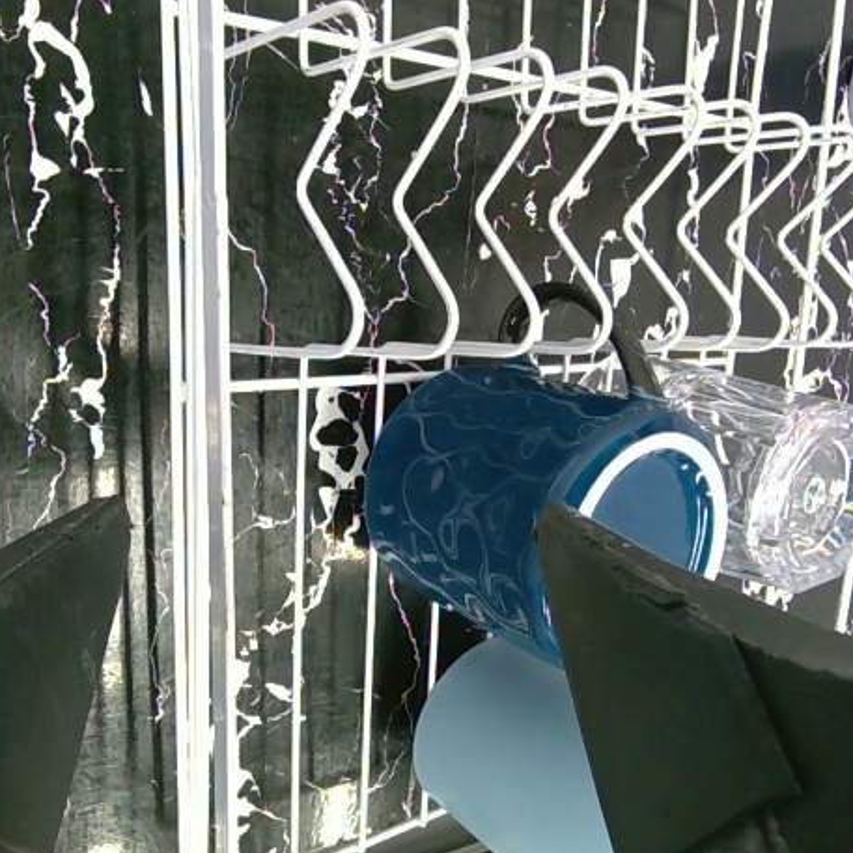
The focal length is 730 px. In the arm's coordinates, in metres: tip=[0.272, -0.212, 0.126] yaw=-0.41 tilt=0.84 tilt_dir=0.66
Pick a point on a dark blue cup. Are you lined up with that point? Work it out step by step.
Dark blue cup: at (493, 443)
Where the gripper would land if lowered vertically: (180, 430)
Gap right in the picture ≈ 0.073 m
Gap up in the picture ≈ 0.003 m
Picture right, in the arm's axes = (cos(yaw), sin(yaw)) = (cos(-0.41), sin(-0.41)) = (0.917, -0.399)
Picture up, in the arm's axes = (-sin(yaw), cos(yaw)) = (0.399, 0.917)
Move = gap right × picture right + gap up × picture up = 0.073 × (0.917, -0.399) + 0.003 × (0.399, 0.917) = (0.068, -0.026) m
New position = tip + move = (0.272, -0.212) + (0.068, -0.026) = (0.340, -0.238) m
Distance to move = √(0.068² + (-0.026)²) = 0.073 m
Lined up (within 0.02 m)? 0.073 ≥ 0.02, so no
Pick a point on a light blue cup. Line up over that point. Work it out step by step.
Light blue cup: at (497, 749)
Where the gripper would land if lowered vertically: (180, 430)
Gap right in the picture ≈ 0.099 m
Gap up in the picture ≈ -0.116 m
Picture right, in the arm's axes = (cos(yaw), sin(yaw)) = (cos(-0.41), sin(-0.41)) = (0.917, -0.399)
Picture up, in the arm's axes = (-sin(yaw), cos(yaw)) = (0.399, 0.917)
Move = gap right × picture right + gap up × picture up = 0.099 × (0.917, -0.399) + (-0.116) × (0.399, 0.917) = (0.044, -0.146) m
New position = tip + move = (0.272, -0.212) + (0.044, -0.146) = (0.316, -0.358) m
Distance to move = √(0.044² + (-0.146)²) = 0.152 m
Already lined up (within 0.02 m)? 0.152 ≥ 0.02, so no
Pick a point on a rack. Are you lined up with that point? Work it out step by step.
Rack: at (792, 297)
Where the gripper would land if lowered vertically: (180, 430)
Gap right in the picture ≈ 0.344 m
Gap up in the picture ≈ 0.051 m
Picture right, in the arm's axes = (cos(yaw), sin(yaw)) = (cos(-0.41), sin(-0.41)) = (0.917, -0.399)
Picture up, in the arm's axes = (-sin(yaw), cos(yaw)) = (0.399, 0.917)
Move = gap right × picture right + gap up × picture up = 0.344 × (0.917, -0.399) + 0.051 × (0.399, 0.917) = (0.336, -0.090) m
New position = tip + move = (0.272, -0.212) + (0.336, -0.090) = (0.608, -0.302) m
Distance to move = √(0.336² + (-0.090)²) = 0.348 m
Lined up (within 0.02 m)? 0.348 ≥ 0.02, so no
